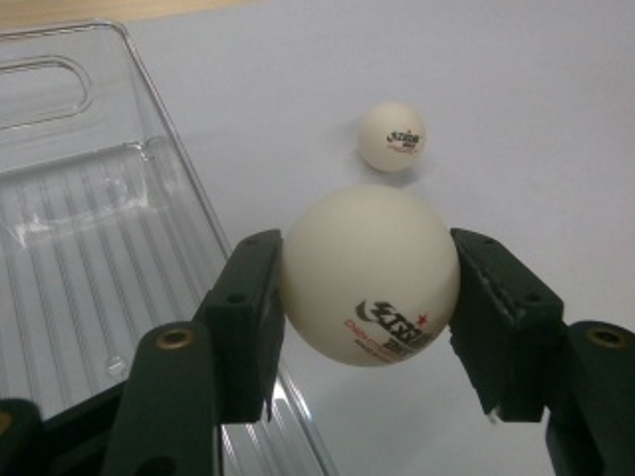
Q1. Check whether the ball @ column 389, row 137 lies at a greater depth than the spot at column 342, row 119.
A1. No.

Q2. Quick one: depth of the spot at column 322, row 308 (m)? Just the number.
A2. 0.071

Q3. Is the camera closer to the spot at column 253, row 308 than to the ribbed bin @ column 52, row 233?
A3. Yes.

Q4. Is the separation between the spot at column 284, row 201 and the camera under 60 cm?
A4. Yes.

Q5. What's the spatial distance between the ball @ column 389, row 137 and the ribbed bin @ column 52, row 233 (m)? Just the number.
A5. 0.178

